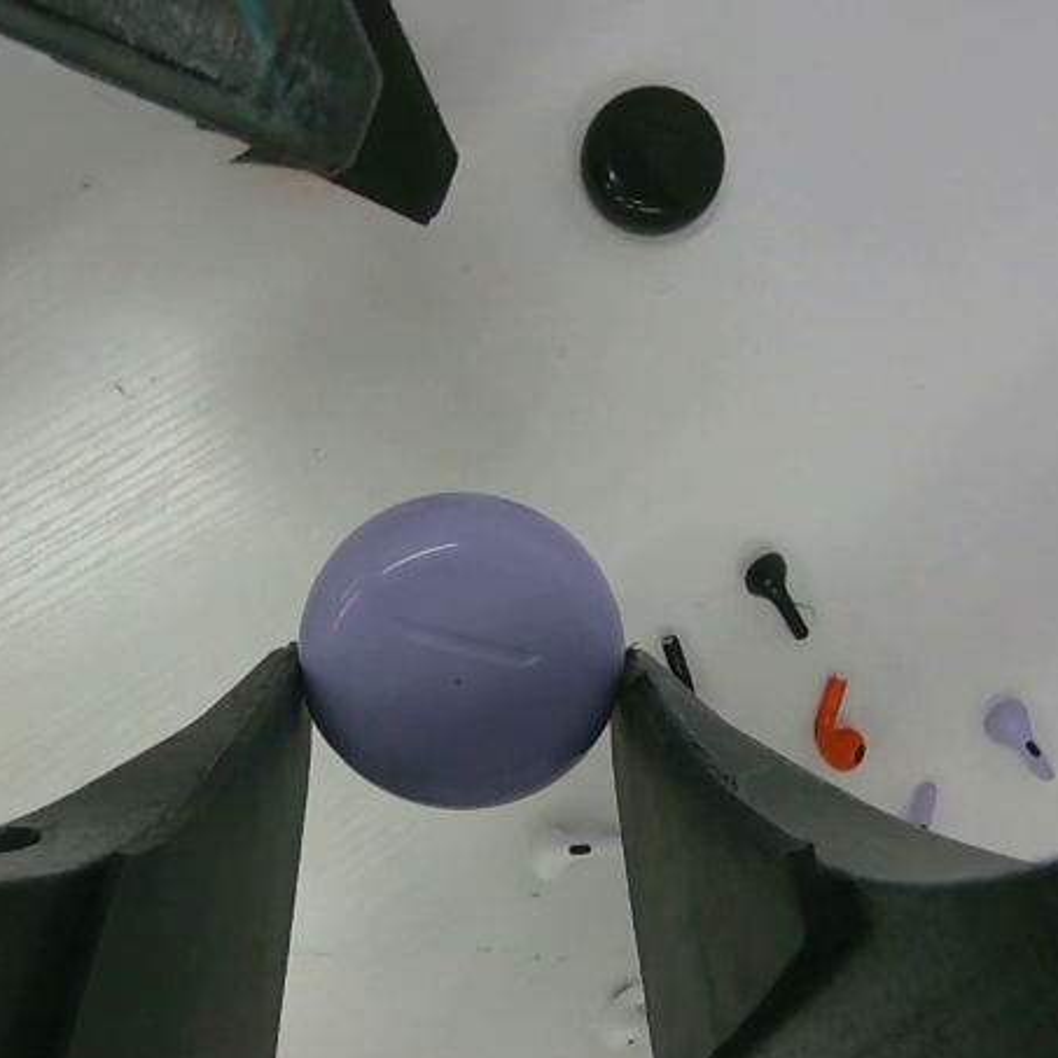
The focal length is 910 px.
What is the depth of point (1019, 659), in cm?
32.9
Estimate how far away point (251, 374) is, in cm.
30.1
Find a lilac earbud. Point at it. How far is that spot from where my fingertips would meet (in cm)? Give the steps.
Where the fingertips would meet: at (465, 666), depth ≈ 14.9 cm
Lilac earbud: at (1007, 722), depth ≈ 32.3 cm
Ahead = object depth - fingertip depth = 32.3 - 14.9 = 17.4 cm
Right of the fingertips ≈ 19.2 cm
Down from the fingertips ≈ 4.0 cm
Distance = √(ahead² + right² + down²) = √(17.4² + 19.2² + 4.0²) = 26.2 cm
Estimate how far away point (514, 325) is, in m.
0.31
